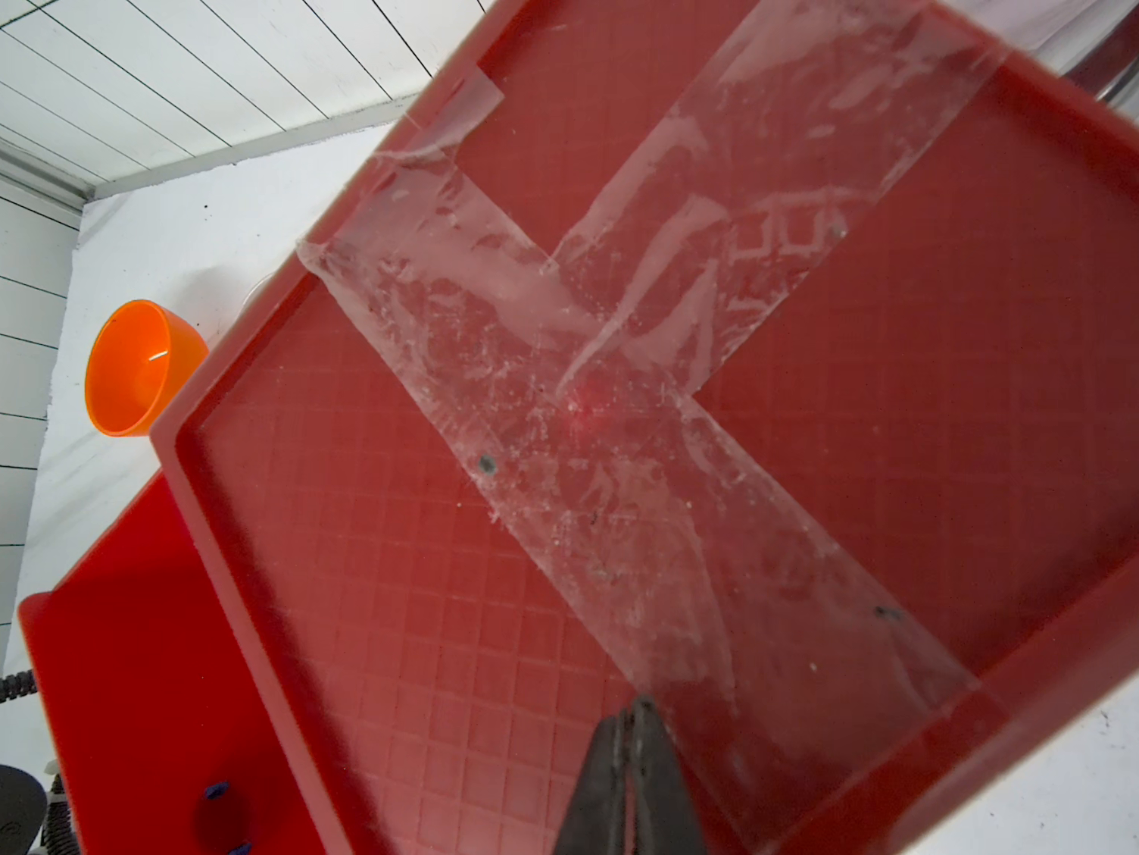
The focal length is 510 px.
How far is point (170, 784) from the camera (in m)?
0.177
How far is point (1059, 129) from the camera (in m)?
0.086
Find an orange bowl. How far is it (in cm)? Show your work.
Position in the image: (148, 352)
Edge pixels: (92, 421), (175, 314)
Span in pixels = sqrt((175 - 92)^2 + (421 - 314)^2) = 135 px
True span: about 11.9 cm
Distance = focal length * true span / span in pixels = 510 * 11.9 / 135 = 45.0 cm
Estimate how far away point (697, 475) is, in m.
0.100
